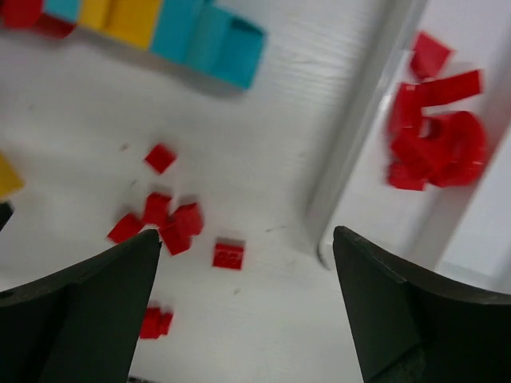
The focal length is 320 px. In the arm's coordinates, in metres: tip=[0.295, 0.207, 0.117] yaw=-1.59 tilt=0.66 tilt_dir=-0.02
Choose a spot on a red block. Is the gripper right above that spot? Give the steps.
Red block: pixel (130, 225)
Where the gripper would land: (251, 193)
Error right in the picture ≈ -0.090 m
Error up in the picture ≈ -0.020 m
Picture right, in the arm's axes = (cos(yaw), sin(yaw)) = (cos(-1.59), sin(-1.59)) = (-0.019, -1.000)
Picture up, in the arm's axes = (-sin(yaw), cos(yaw)) = (1.000, -0.019)
Move = error right × picture right + error up × picture up = -0.090 × (-0.019, -1.000) + (-0.020) × (1.000, -0.019) = (-0.018, 0.090) m
New position = tip + move = (0.295, 0.207) + (-0.018, 0.090) = (0.277, 0.297) m
Distance to move = √((-0.018)² + 0.090²) = 0.092 m
Lined up (within 0.02 m)? 0.092 ≥ 0.02, so no
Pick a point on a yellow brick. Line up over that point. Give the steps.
Yellow brick: pixel (132, 20)
Where the gripper would land: (251, 193)
Error right in the picture ≈ -0.056 m
Error up in the picture ≈ 0.104 m
Picture right, in the arm's axes = (cos(yaw), sin(yaw)) = (cos(-1.59), sin(-1.59)) = (-0.019, -1.000)
Picture up, in the arm's axes = (-sin(yaw), cos(yaw)) = (1.000, -0.019)
Move = error right × picture right + error up × picture up = -0.056 × (-0.019, -1.000) + 0.104 × (1.000, -0.019) = (0.105, 0.054) m
New position = tip + move = (0.295, 0.207) + (0.105, 0.054) = (0.400, 0.261) m
Distance to move = √(0.105² + 0.054²) = 0.118 m
Lined up already (within 0.02 m)? 0.118 ≥ 0.02, so no
